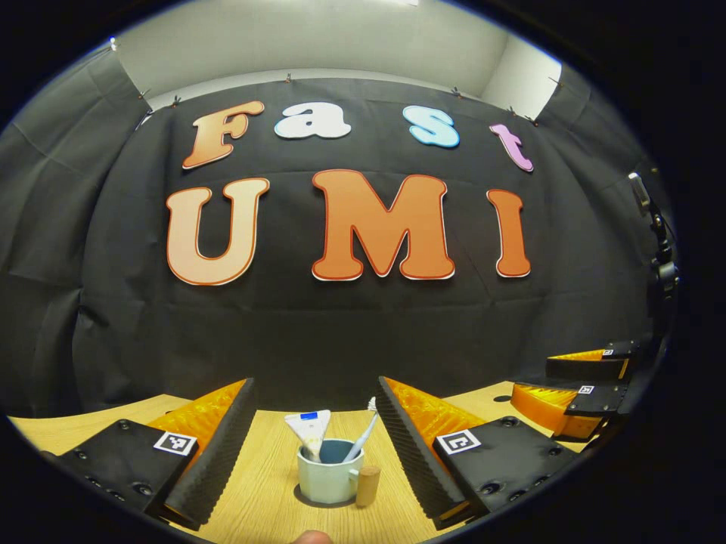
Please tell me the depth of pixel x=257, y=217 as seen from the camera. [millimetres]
Close to 521 millimetres.
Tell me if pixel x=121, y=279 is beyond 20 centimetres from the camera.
yes
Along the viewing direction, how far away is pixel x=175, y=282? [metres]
0.460 metres or so.
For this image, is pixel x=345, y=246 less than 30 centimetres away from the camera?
no
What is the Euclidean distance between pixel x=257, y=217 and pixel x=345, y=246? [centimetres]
About 22.6 centimetres.
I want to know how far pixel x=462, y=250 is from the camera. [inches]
Looks like 23.6 inches.
